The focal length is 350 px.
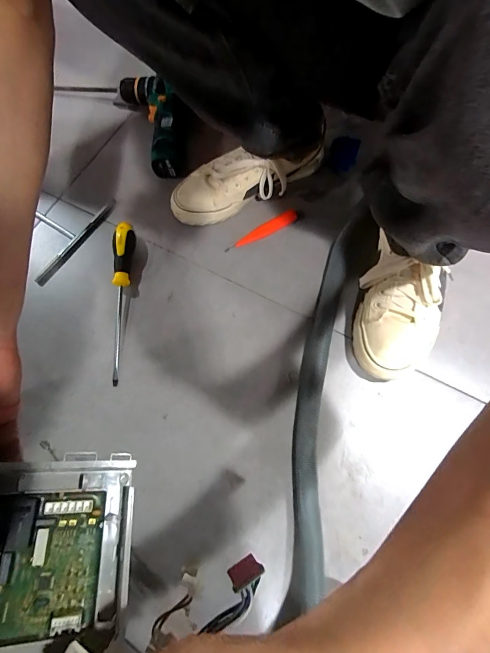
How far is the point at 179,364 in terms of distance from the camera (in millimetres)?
485

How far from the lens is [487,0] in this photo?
0.375 feet

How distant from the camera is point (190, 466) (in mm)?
443

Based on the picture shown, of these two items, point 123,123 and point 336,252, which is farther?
point 123,123

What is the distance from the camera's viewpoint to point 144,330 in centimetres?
50.1

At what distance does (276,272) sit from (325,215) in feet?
0.42

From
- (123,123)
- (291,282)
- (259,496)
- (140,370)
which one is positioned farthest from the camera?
(123,123)

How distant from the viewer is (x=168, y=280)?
529 millimetres

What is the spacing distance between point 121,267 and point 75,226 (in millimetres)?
118

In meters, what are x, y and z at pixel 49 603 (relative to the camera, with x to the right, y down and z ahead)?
(-0.131, 0.185, 0.234)

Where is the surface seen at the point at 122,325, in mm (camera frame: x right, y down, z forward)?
(-180, -3, 498)

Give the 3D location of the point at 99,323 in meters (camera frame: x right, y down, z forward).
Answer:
(-0.217, -0.006, 0.501)

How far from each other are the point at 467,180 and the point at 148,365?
418 mm

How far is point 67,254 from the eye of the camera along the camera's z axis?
532 mm

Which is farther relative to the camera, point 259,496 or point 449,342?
point 449,342

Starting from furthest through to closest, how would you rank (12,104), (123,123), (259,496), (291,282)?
(123,123), (291,282), (259,496), (12,104)

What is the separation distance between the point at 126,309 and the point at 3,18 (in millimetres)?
348

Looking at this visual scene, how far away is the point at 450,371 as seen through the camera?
19.12 inches

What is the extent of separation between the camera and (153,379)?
0.48 meters

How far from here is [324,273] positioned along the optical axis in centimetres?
53.2

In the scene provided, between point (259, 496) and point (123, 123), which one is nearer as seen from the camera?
point (259, 496)

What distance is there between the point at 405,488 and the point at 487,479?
0.30 m

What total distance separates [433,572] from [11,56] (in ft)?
1.25
